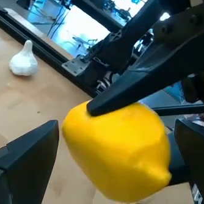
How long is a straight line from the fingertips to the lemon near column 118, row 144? approx 24 mm
